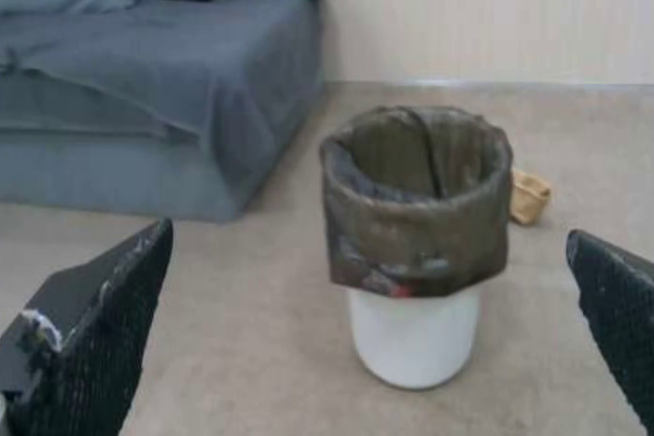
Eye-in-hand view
> Grasp planning: width of the trash bin (centimeters)?
23.9
